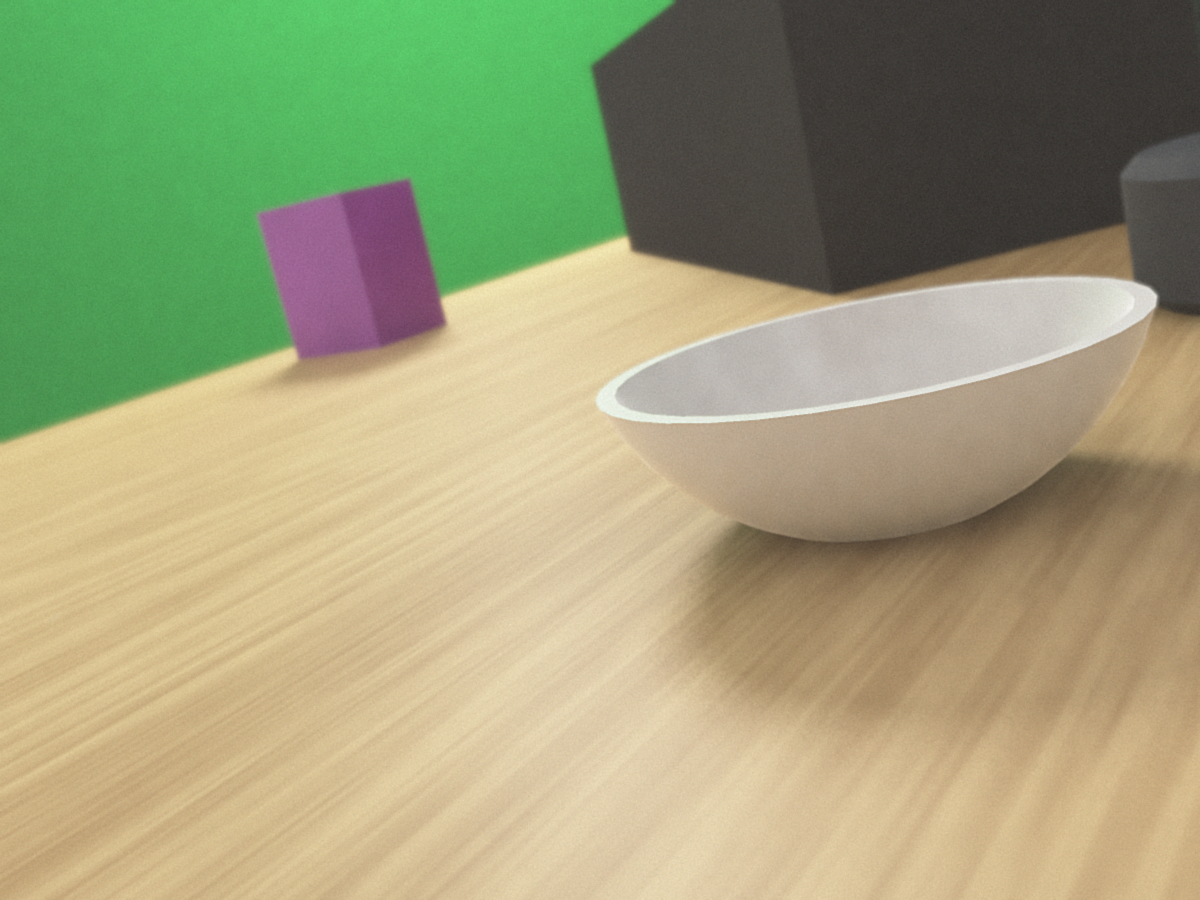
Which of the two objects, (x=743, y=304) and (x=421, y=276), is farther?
(x=421, y=276)

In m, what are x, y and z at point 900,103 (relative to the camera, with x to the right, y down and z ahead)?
(0.100, -0.116, 0.413)

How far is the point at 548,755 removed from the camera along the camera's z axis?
13.8 cm

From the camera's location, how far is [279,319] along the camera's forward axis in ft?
9.467

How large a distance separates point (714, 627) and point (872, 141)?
0.955 ft

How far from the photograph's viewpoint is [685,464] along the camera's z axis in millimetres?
174

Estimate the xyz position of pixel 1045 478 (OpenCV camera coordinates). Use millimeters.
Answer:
(69, 4, 191)

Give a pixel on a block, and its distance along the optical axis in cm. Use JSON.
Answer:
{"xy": [353, 269], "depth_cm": 57.9}

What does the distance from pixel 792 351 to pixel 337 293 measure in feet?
1.305

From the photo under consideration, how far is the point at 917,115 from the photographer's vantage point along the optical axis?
0.415 metres

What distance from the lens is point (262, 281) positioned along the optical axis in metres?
2.865

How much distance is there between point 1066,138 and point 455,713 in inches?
13.84

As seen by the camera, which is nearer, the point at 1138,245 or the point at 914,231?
the point at 1138,245

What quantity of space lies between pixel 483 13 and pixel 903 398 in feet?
9.085

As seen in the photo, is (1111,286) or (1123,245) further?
(1123,245)

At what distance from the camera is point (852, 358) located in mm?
229

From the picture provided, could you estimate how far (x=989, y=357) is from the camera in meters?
0.216

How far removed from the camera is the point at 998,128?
1.377 ft
